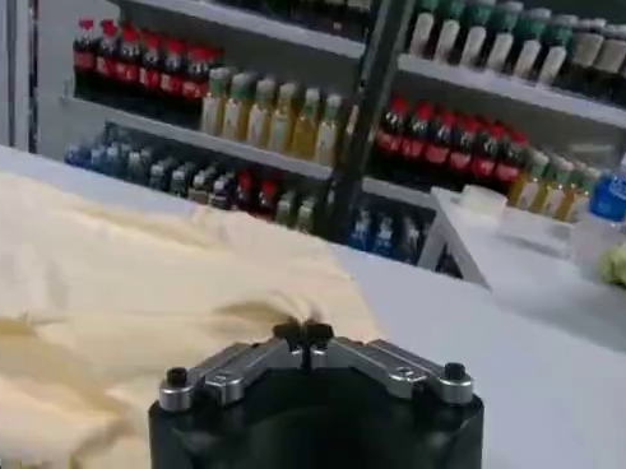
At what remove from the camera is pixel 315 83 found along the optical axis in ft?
5.030

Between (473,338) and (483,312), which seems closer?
(473,338)

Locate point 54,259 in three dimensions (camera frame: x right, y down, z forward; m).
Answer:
(-0.233, 0.022, 0.365)

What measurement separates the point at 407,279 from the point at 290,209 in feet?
2.777

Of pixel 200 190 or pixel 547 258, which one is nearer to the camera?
pixel 547 258

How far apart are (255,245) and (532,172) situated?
1.038 m

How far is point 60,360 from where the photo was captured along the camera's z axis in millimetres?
265

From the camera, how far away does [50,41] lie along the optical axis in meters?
1.799

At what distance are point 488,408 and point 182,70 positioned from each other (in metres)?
1.226

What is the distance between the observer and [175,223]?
0.473 meters

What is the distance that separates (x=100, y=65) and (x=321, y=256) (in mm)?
1125

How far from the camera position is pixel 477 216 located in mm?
948

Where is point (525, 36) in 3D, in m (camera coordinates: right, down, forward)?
(0.577, -0.538, 1.179)

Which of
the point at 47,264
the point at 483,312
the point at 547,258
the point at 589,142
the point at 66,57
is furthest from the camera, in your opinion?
the point at 66,57

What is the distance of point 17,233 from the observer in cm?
38.6

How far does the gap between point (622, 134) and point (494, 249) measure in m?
1.097

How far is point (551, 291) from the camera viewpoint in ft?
2.073

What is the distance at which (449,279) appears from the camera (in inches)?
22.02

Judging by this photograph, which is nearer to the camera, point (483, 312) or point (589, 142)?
point (483, 312)

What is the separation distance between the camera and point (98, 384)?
0.256 metres

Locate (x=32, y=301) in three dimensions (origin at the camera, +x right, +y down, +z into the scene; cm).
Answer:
(-21.4, 5.1, 30.8)

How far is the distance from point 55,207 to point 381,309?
1.227 feet

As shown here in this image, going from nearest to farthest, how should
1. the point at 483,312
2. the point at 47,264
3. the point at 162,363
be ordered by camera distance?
the point at 162,363, the point at 47,264, the point at 483,312
